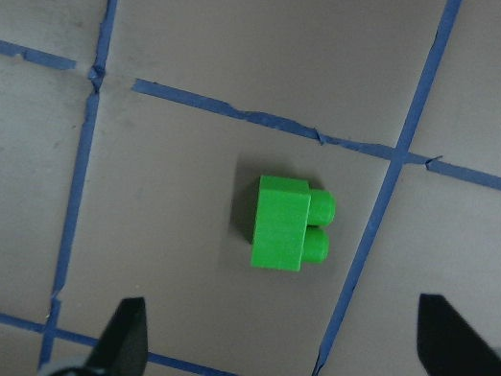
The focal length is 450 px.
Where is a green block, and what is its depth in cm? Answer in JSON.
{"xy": [293, 210], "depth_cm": 32.0}
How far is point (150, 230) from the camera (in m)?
0.367
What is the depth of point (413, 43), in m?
0.314
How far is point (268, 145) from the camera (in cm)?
34.1
